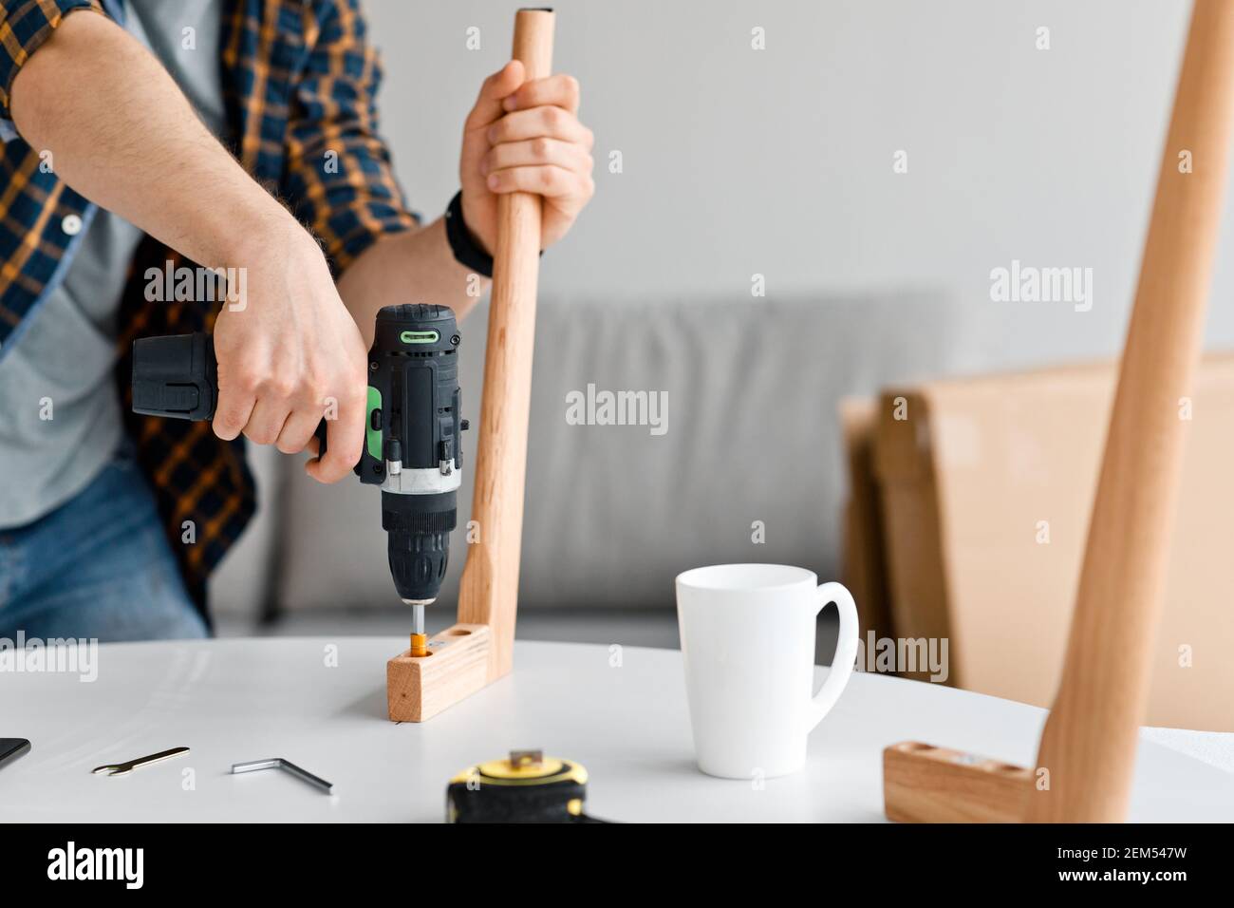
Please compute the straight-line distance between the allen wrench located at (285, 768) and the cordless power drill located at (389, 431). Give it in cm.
21.9 centimetres
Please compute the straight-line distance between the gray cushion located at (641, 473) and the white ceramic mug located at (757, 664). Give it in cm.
132.9 centimetres
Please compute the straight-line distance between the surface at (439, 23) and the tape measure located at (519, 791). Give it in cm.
187.3 centimetres
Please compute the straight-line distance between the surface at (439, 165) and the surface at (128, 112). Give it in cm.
145.1 centimetres
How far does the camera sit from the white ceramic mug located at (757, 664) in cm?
94.3 centimetres
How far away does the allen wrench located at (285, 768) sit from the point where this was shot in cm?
98.1 centimetres
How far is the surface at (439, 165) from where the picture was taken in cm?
259.0 centimetres
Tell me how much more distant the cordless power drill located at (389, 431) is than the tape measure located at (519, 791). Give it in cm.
22.7 centimetres
